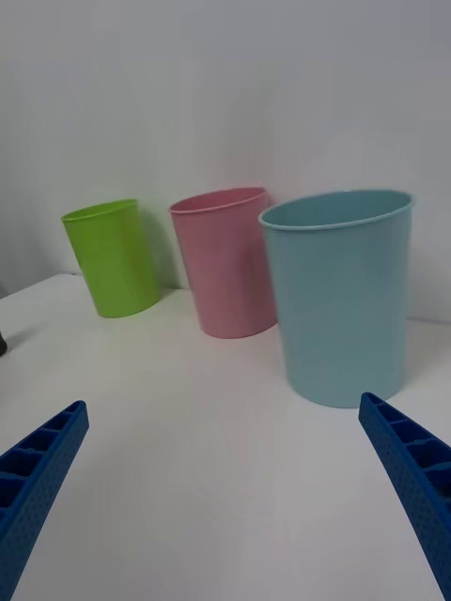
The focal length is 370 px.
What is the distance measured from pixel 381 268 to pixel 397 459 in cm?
25.4

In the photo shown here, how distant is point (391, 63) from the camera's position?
0.41 m

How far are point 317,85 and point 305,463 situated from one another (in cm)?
45.7

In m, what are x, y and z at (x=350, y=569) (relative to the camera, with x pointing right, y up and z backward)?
(0.102, -0.210, -0.288)

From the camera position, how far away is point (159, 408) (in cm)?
49.3

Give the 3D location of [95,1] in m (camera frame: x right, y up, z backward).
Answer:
(-0.209, 0.501, -0.604)

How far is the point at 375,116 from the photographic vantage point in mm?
447

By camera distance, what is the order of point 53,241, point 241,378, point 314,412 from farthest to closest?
point 53,241, point 241,378, point 314,412

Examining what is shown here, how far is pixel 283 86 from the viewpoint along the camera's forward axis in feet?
1.64

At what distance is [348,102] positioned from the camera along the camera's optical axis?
45.9cm

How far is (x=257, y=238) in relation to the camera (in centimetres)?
53.4

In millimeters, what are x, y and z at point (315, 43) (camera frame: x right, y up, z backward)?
(114, 318, -446)

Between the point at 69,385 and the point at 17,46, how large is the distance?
716mm

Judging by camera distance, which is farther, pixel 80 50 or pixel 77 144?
pixel 77 144

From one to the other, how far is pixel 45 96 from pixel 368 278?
0.81 m

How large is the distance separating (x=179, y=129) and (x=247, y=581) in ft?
2.10

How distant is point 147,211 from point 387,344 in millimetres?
570

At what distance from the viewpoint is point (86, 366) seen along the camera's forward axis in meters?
0.62

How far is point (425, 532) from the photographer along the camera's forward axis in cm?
10.3

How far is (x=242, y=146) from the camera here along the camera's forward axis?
1.907 feet

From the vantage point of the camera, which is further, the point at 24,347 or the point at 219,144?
the point at 24,347

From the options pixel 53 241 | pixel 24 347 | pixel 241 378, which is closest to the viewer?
pixel 241 378

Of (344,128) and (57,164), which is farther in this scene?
(57,164)
